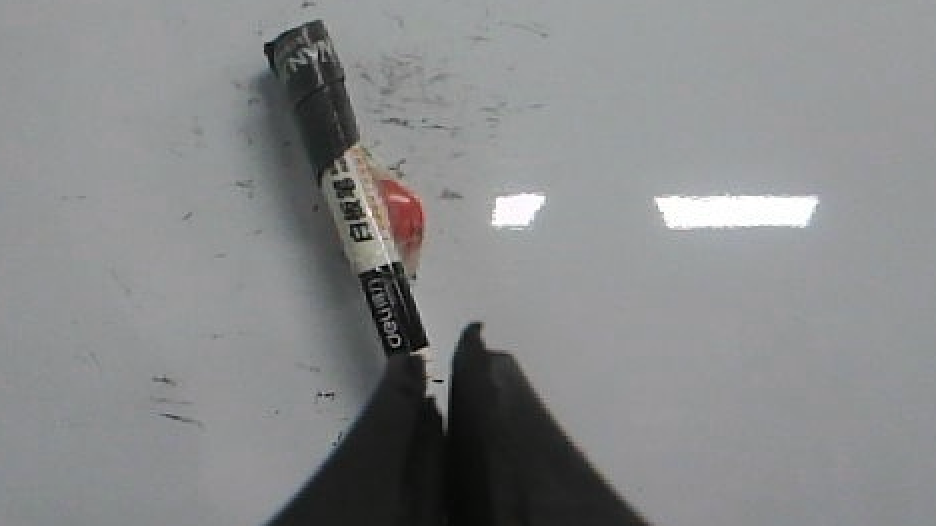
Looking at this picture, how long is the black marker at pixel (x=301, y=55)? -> 0.11 m
